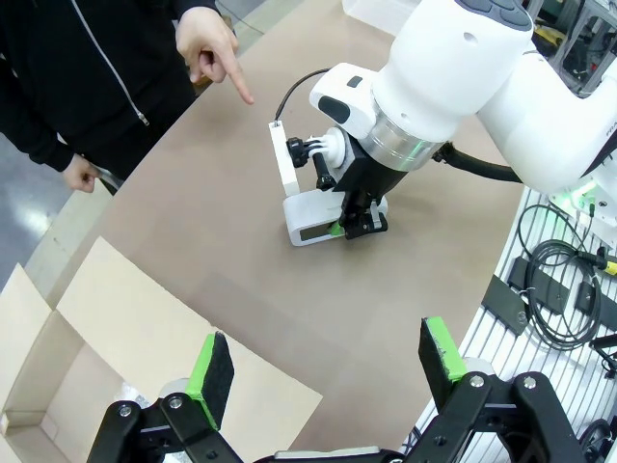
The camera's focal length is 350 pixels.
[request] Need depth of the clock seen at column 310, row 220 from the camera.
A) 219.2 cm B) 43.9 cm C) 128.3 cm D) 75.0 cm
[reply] B) 43.9 cm
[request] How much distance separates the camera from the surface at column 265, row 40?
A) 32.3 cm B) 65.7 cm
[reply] B) 65.7 cm
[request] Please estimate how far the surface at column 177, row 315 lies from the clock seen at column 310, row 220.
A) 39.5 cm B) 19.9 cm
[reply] B) 19.9 cm
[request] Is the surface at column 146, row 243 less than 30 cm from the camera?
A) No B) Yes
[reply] A) No
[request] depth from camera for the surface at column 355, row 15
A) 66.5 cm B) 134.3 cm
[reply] A) 66.5 cm
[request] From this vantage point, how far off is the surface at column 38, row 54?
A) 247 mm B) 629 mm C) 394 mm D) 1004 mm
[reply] C) 394 mm
